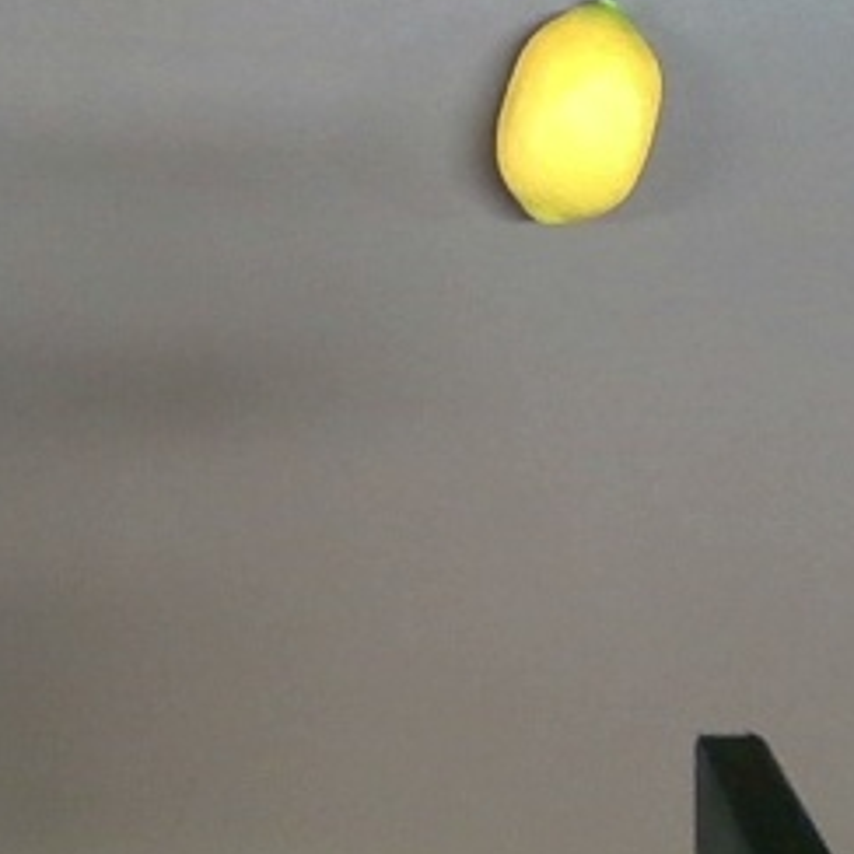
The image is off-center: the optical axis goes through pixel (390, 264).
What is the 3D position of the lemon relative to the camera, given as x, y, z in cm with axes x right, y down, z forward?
(7.1, -5.8, 51.4)

